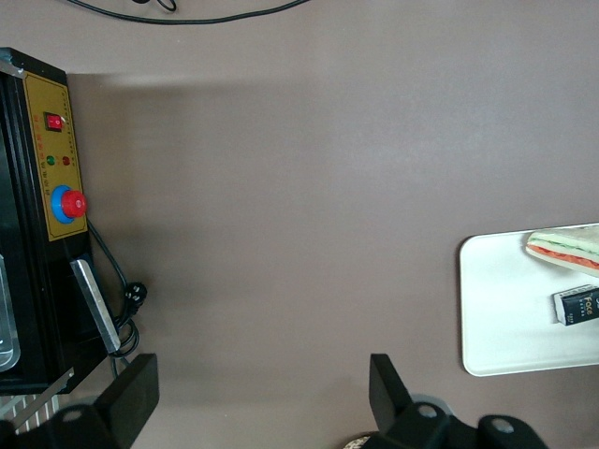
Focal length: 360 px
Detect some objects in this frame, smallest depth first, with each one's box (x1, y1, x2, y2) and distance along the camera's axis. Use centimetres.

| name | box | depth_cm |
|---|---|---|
| sandwich | [525, 225, 599, 277] | 53.0 |
| white rectangular tray | [460, 231, 599, 376] | 63.2 |

